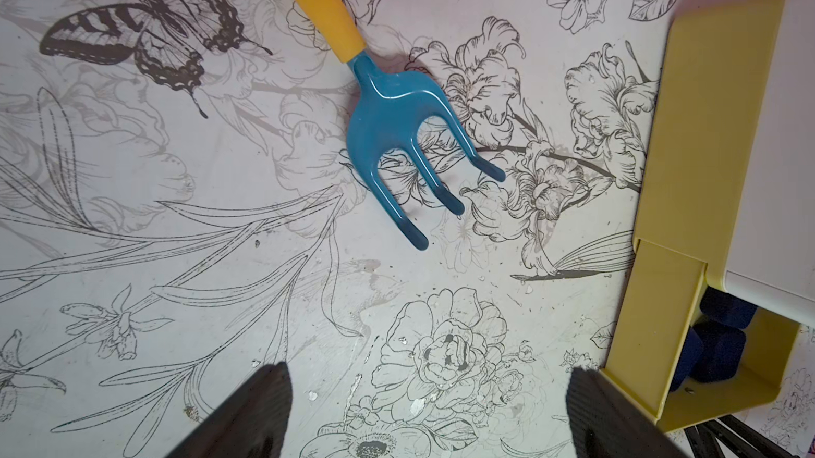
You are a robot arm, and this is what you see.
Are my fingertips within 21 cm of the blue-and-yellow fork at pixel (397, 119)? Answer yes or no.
Yes
